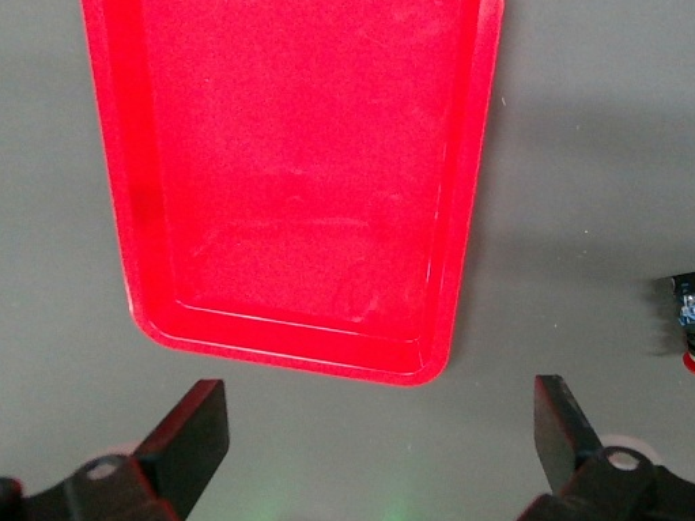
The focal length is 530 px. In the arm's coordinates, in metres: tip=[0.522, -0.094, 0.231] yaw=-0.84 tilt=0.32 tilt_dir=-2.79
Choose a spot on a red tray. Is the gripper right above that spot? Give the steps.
Red tray: pixel (293, 70)
Spot straight below the gripper: (440, 174)
Offset right in the image ≈ -0.102 m
Offset up in the image ≈ 0.075 m
Image right, in the arm's axes = (cos(yaw), sin(yaw)) = (cos(-0.84), sin(-0.84)) = (0.667, -0.745)
Image up, in the arm's axes = (-sin(yaw), cos(yaw)) = (0.745, 0.667)
Move = offset right × image right + offset up × image up = -0.102 × (0.667, -0.745) + 0.075 × (0.745, 0.667) = (-0.012, 0.126) m
Goal = tip + move = (0.522, -0.094) + (-0.012, 0.126) = (0.510, 0.032) m
Length of the move = √((-0.012)² + 0.126²) = 0.127 m
Lined up (within 0.02 m)? 0.127 ≥ 0.02, so no
